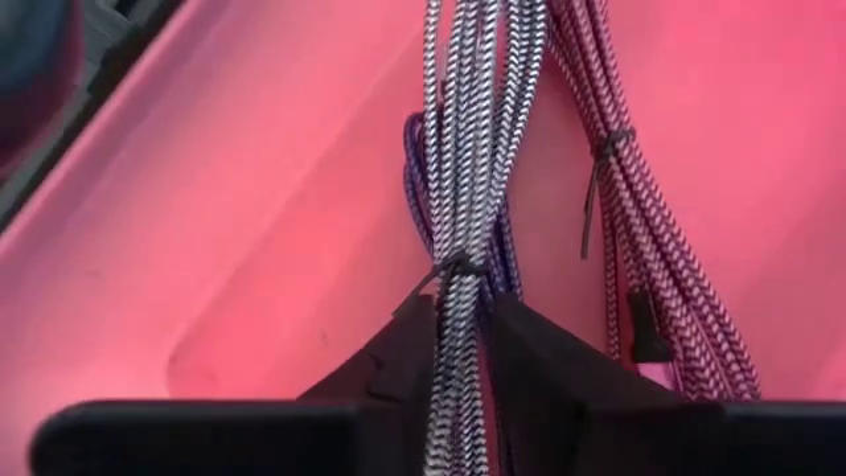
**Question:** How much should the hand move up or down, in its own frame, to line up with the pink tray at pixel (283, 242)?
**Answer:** Up 0.010 m.

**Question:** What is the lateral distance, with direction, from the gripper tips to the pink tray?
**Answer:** Left 0.054 m.

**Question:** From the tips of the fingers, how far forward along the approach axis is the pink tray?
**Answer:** 0.027 m.

